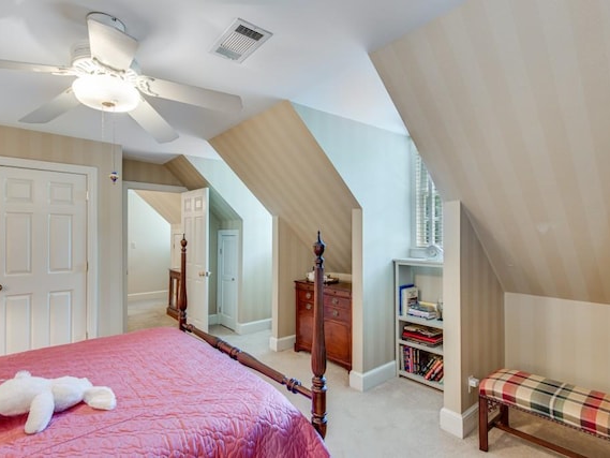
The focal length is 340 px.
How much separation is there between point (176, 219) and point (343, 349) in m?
4.17

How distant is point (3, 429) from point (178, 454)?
66 cm

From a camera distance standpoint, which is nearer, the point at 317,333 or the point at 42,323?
the point at 317,333

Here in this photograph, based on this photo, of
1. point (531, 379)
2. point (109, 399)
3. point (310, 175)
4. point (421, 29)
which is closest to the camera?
point (109, 399)

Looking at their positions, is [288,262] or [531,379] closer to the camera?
[531,379]

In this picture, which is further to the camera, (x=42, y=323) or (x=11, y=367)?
(x=42, y=323)

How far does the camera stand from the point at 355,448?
225 cm

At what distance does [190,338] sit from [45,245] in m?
2.07

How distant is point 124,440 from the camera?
1.15 metres

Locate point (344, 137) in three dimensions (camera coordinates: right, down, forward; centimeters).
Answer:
(34, -79, 291)

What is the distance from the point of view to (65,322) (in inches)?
130

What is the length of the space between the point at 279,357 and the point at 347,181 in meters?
2.21

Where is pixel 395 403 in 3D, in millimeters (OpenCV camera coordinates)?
(761, 1480, 2866)

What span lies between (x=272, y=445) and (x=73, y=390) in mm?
836

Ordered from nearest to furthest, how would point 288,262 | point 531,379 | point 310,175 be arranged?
point 531,379
point 310,175
point 288,262

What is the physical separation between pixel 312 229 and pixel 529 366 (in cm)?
230

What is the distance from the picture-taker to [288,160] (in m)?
3.10

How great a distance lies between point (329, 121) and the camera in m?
2.80

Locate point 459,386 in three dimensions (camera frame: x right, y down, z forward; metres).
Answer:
(1.10, 1.12, 2.42)

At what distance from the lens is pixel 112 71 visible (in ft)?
5.15

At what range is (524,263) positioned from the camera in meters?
2.47

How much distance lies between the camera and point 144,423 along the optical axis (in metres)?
1.24

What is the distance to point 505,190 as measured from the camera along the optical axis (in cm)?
207
